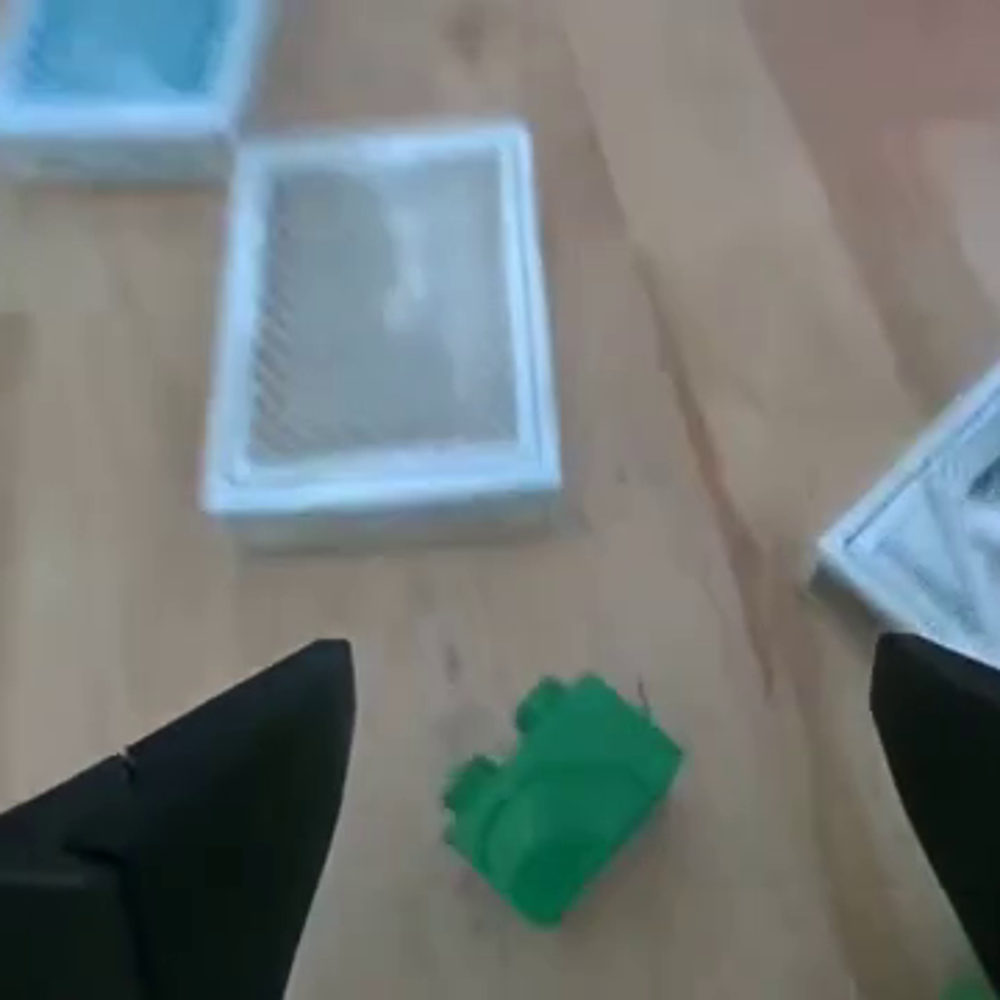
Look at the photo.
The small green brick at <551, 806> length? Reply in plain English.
I make the small green brick at <551, 806> about 3.2 centimeters.

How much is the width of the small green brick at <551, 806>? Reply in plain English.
About 2.0 centimeters across.

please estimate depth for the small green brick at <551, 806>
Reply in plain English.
Its depth is about 12.8 centimeters.

